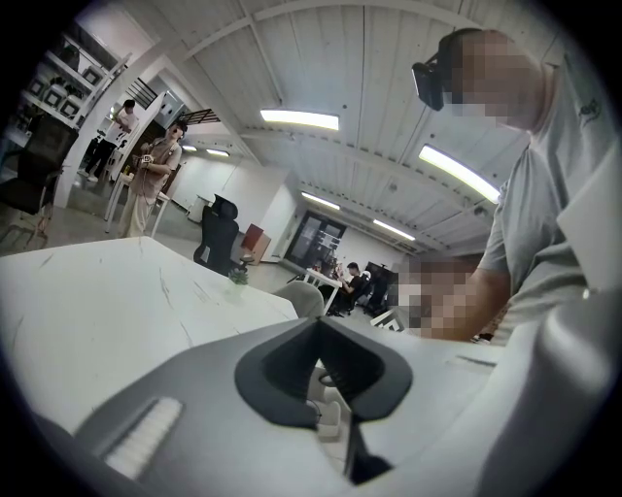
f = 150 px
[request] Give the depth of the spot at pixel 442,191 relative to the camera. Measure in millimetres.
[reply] Approximately 1839 mm.
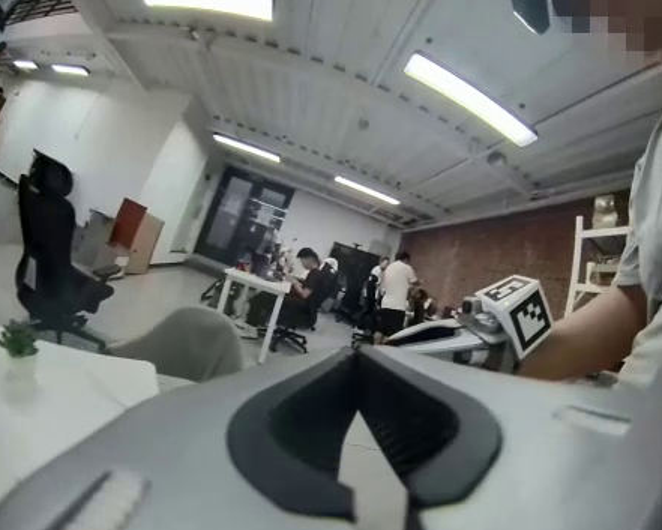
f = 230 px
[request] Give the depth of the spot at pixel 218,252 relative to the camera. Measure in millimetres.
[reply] Approximately 4388 mm.
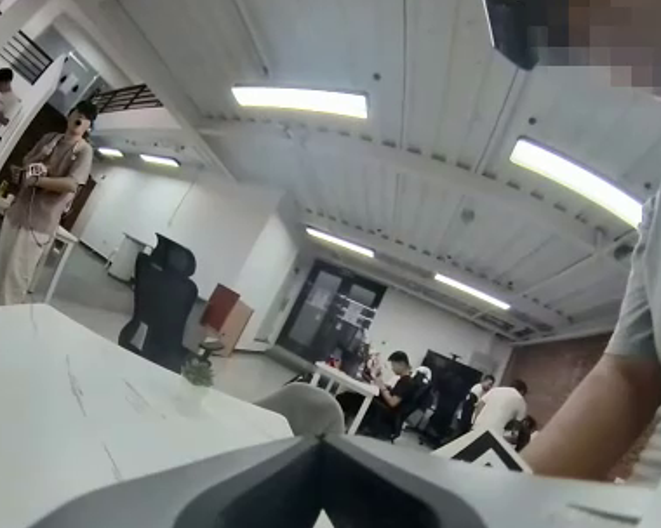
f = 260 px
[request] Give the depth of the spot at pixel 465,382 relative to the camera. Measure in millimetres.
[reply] Approximately 4277 mm.
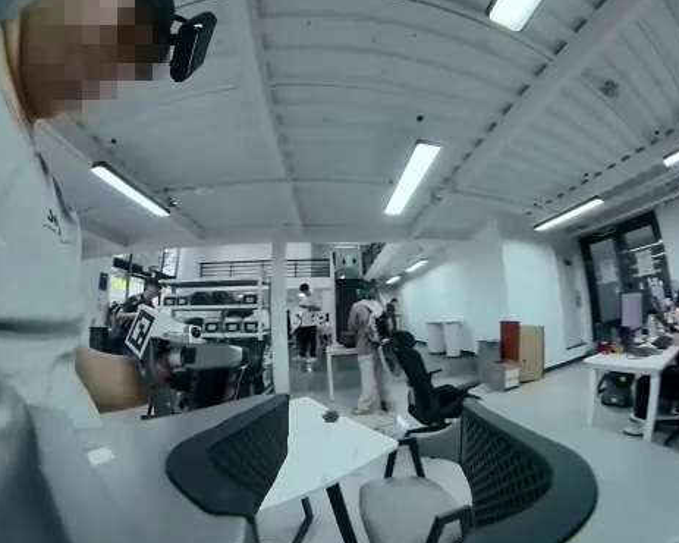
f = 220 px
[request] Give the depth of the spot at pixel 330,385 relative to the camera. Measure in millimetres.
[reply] Approximately 3028 mm.
